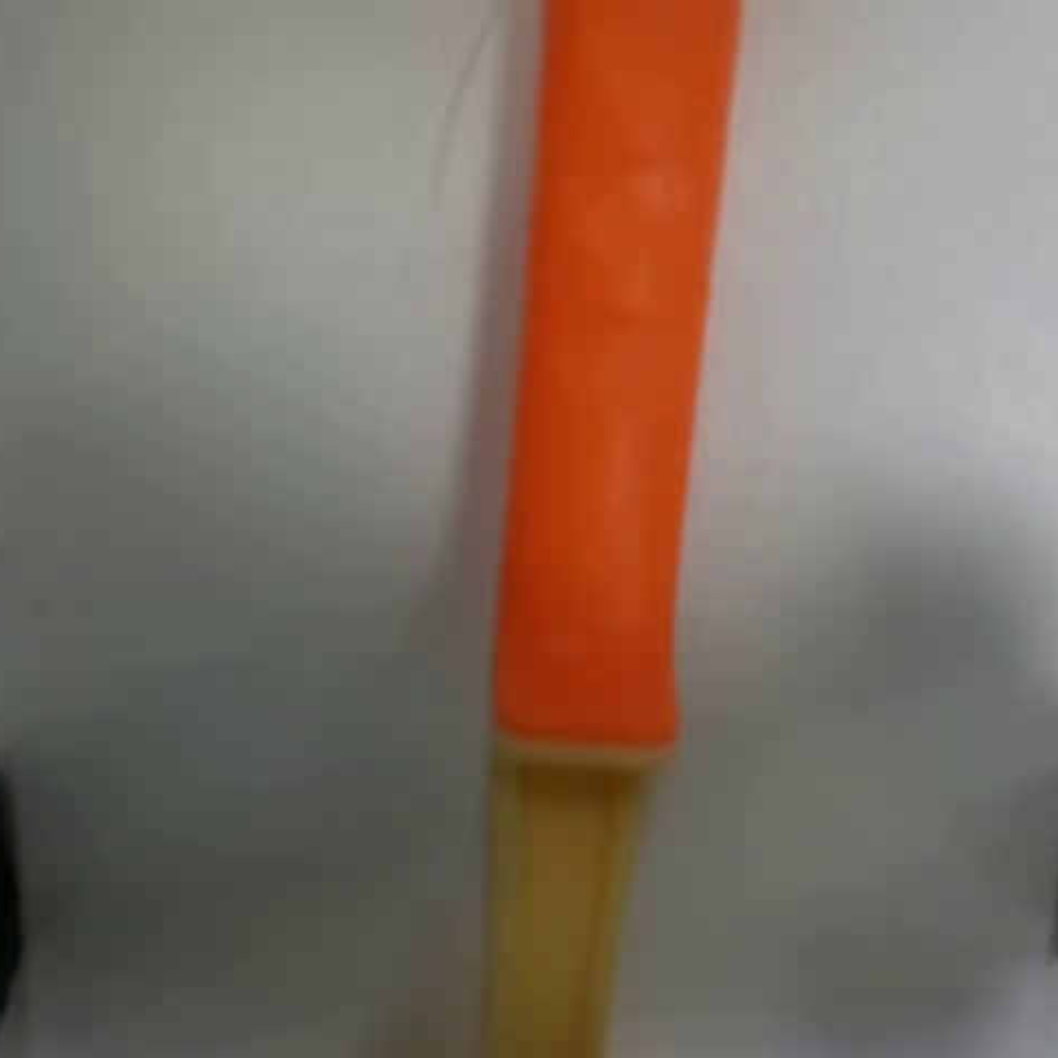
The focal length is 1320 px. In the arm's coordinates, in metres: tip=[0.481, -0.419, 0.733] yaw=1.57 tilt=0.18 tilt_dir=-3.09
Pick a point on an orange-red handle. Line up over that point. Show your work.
Orange-red handle: pixel (635, 93)
Going straight down, the gripper lands at: (563, 878)
Gap right in the image ≈ 0.006 m
Gap up in the image ≈ 0.066 m
Image right, in the arm's axes = (cos(yaw), sin(yaw)) = (cos(1.57), sin(1.57)) = (0.001, 1.000)
Image up, in the arm's axes = (-sin(yaw), cos(yaw)) = (-1.000, 0.001)
Move = gap right * image right + gap up * image up = 0.006 * (0.001, 1.000) + 0.066 * (-1.000, 0.001) = (-0.066, 0.006) m
Goal = tip + move = (0.481, -0.419) + (-0.066, 0.006) = (0.415, -0.413) m
Length of the move = sqrt((-0.066)^2 + 0.006^2) = 0.066 m
Lined up before moving (within 0.02 m)? 0.066 >= 0.02, so no
